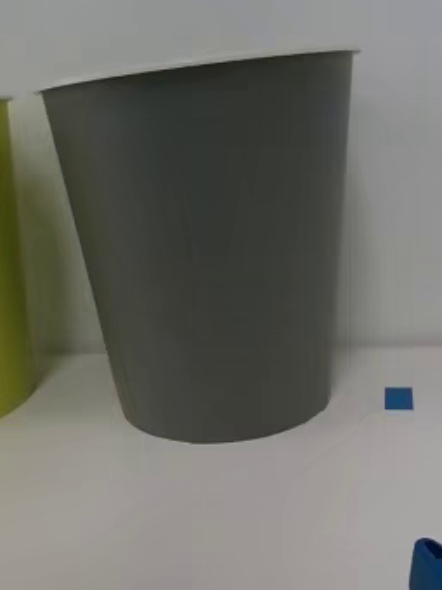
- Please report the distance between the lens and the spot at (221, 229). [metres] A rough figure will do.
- 0.39 metres
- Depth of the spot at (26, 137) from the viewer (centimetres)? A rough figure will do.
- 58 centimetres
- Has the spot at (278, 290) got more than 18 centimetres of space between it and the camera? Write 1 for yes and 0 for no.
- 1
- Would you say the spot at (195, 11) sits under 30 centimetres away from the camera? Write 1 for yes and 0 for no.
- 0
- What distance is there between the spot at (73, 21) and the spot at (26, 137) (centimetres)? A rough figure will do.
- 10 centimetres
